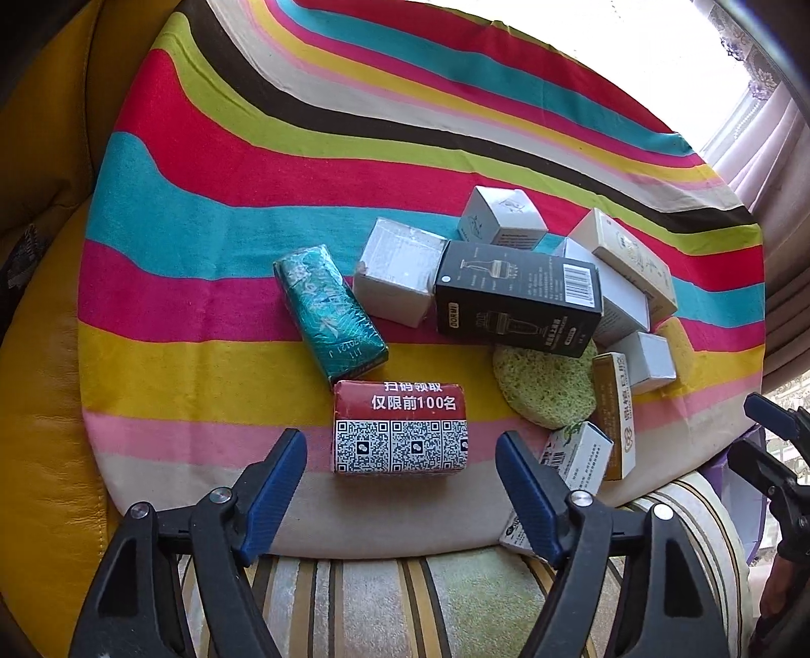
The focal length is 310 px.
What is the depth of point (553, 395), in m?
0.159
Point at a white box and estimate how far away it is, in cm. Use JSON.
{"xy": [398, 279], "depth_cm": 14.5}
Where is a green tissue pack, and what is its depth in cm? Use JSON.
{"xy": [329, 314], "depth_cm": 14.0}
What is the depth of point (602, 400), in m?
0.157
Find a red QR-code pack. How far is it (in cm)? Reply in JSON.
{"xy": [400, 429], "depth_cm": 12.3}
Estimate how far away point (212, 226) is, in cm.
17.1
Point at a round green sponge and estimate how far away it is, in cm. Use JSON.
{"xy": [544, 386], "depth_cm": 16.0}
